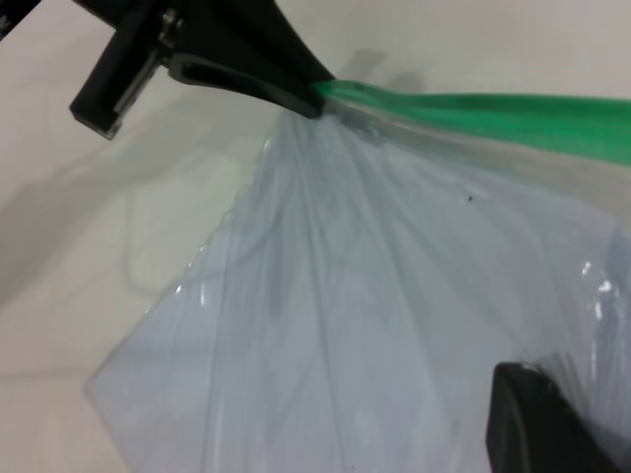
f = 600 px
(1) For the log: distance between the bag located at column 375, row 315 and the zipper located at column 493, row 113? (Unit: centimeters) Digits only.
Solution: 10.4
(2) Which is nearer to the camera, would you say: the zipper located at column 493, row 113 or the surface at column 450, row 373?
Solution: surface at column 450, row 373
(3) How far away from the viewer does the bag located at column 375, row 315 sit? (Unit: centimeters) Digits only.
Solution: 25.9
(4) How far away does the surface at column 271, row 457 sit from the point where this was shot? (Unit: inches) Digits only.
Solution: 10.4
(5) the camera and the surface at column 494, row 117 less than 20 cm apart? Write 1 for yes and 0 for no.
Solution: 0
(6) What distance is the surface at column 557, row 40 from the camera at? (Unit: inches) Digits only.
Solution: 11.5
